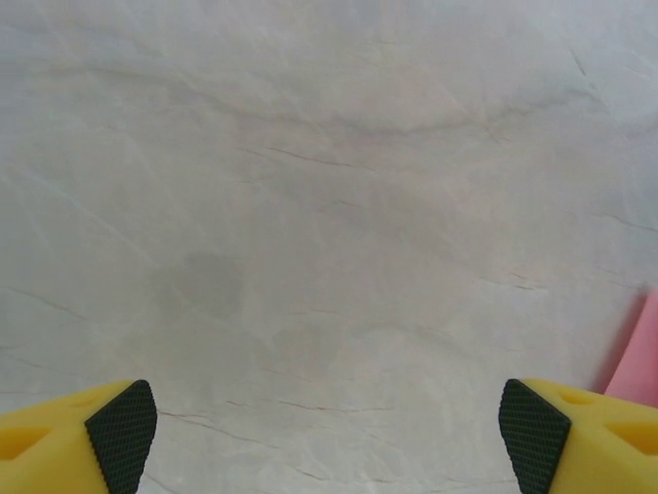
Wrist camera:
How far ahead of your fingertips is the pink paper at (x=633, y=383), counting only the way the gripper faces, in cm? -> For the fingertips to be even with the pink paper at (x=633, y=383), the arm must advance 7.4 cm.
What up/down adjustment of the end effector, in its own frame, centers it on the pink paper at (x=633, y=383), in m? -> For the arm to point straight at the pink paper at (x=633, y=383), its up/down shift in gripper coordinates is 0.068 m down.
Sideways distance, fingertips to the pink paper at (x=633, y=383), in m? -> The arm's lateral step to align the jaws with the pink paper at (x=633, y=383) is 0.147 m right.
